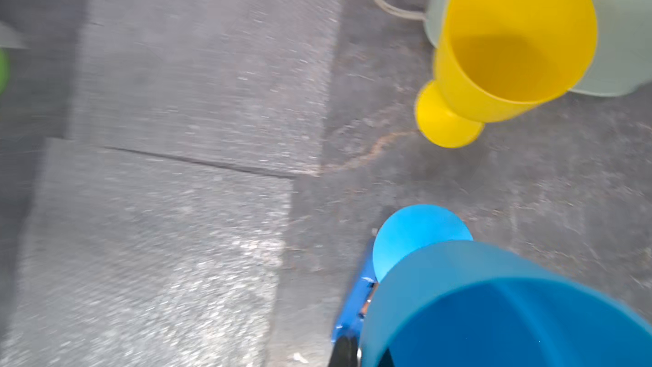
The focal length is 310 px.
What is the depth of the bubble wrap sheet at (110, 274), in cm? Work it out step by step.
Actual span ≈ 30.1 cm
Edges: (20, 256), (271, 306)
Span in pixels = √((271 − 20)² + (306 − 256)²) = 256 px
Distance = focal length × actual span ÷ span in pixels = 310 × 30.1 ÷ 256 = 36.4 cm
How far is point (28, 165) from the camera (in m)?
0.360
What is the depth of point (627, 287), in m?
0.316
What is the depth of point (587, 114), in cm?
32.8
